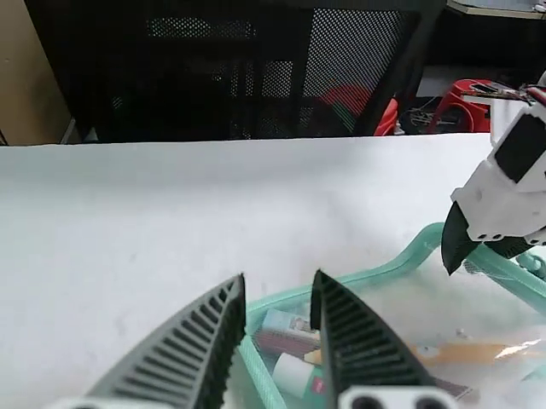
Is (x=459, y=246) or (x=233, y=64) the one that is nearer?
(x=459, y=246)

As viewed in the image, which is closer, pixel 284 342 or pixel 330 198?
pixel 284 342

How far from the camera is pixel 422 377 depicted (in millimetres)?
87

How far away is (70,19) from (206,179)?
0.35 metres

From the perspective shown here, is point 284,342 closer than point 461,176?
Yes

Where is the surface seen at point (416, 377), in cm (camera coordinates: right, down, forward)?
(3.2, 3.8, 8.7)

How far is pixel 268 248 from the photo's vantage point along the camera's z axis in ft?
1.11

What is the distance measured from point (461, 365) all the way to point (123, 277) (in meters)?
0.26

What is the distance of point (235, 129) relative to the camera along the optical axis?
28.07 inches

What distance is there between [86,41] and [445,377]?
62.2cm

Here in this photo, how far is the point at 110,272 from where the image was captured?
1.030 ft

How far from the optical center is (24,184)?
0.40 m

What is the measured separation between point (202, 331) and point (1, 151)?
0.47 metres

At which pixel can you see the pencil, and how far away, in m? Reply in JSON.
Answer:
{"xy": [461, 351], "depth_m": 0.275}

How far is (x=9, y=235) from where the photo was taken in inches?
13.54

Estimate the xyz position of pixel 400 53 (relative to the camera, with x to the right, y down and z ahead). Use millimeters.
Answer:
(198, -241, 603)

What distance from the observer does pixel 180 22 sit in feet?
1.82

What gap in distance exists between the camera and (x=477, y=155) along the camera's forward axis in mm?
461
